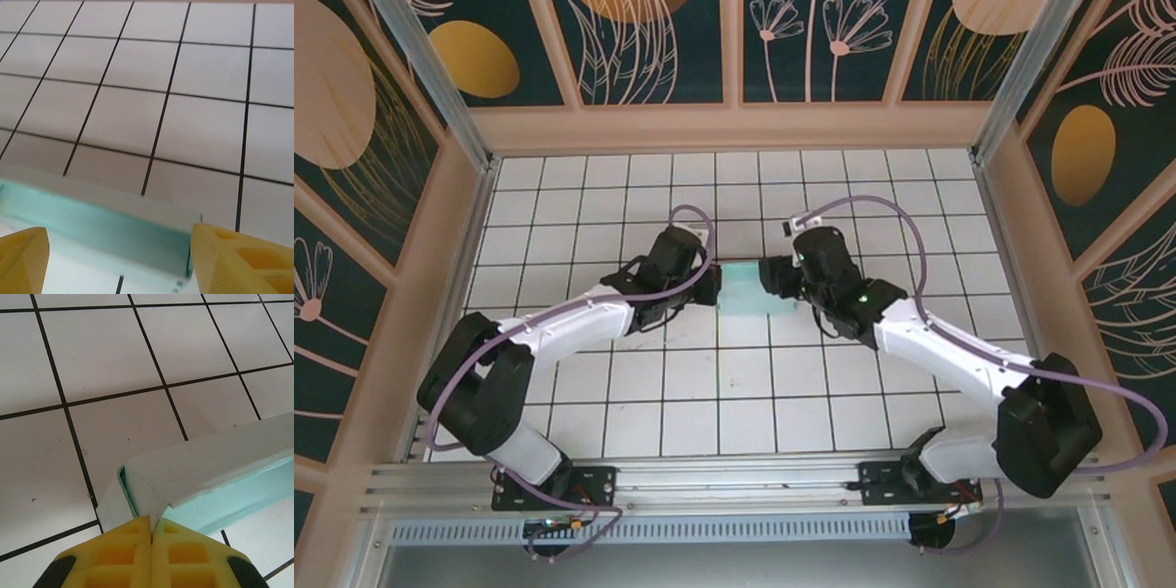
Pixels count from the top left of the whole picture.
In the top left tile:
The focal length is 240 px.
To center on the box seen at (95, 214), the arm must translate left.
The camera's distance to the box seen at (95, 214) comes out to 6 inches.
